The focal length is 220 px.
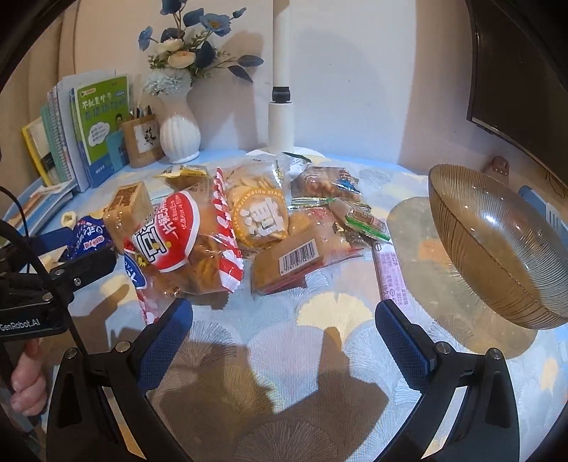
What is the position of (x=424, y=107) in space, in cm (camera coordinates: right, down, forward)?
(29.7, -27.2, 32.5)

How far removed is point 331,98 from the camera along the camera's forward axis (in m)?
0.367

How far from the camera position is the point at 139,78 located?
358 mm

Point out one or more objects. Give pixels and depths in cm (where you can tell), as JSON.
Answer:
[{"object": "pink stick pack", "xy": [388, 273], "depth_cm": 17.8}, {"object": "table", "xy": [319, 320], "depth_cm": 15.1}, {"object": "barcoded packet", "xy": [294, 259], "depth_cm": 15.3}, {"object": "glass bowl", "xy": [497, 248]}]

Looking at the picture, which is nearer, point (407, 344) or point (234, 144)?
point (407, 344)

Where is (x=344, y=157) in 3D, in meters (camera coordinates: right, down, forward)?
(0.134, -0.171, 0.435)

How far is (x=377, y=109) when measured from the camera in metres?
0.360

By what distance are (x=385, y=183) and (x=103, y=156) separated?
0.615 m

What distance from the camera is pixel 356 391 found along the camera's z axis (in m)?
0.107

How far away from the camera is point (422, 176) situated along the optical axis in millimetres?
338

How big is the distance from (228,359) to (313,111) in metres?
0.441

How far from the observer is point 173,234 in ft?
0.406

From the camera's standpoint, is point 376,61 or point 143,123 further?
point 143,123

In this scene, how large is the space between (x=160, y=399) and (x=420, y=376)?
0.146 m

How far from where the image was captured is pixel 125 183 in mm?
332

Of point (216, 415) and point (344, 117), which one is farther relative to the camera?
point (344, 117)

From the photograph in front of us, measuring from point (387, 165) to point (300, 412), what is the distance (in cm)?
46.1

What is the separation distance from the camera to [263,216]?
180 mm
